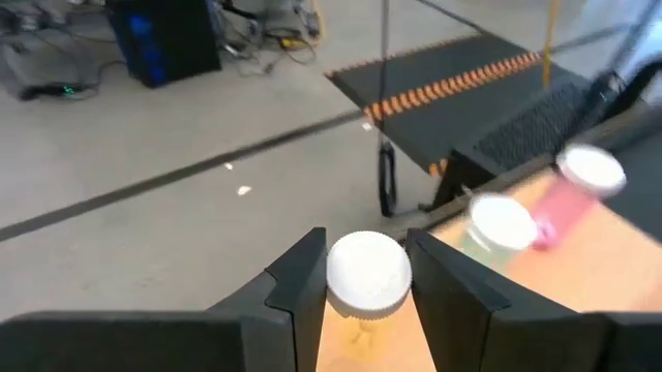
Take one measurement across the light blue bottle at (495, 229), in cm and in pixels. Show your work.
Real size ≈ 2.6 cm
Edge pixels: (468, 216), (528, 246)
Apparent size = √((528 - 468)² + (246 - 216)²) = 67 px
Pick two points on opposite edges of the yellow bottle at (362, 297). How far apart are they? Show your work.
Real size ≈ 2.1 cm
Edge pixels: (328, 297), (405, 297)
Apparent size = 405 - 328 = 77 px
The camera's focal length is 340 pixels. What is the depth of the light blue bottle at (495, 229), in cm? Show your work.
Depth = focal length · real size / apparent size = 340 · 2.6 / 67 = 13.2 cm
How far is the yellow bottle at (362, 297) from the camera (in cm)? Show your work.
Depth = focal length · real size / apparent size = 340 · 2.1 / 77 = 9.3 cm
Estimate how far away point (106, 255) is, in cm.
119.4
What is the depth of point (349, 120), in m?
1.745
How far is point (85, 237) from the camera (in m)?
1.242
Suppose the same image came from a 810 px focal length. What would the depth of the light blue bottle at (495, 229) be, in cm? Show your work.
Depth = focal length · real size / apparent size = 810 · 2.6 / 67 = 31.4 cm
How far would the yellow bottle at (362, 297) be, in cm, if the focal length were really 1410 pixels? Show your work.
Depth = focal length · real size / apparent size = 1410 · 2.1 / 77 = 38.5 cm
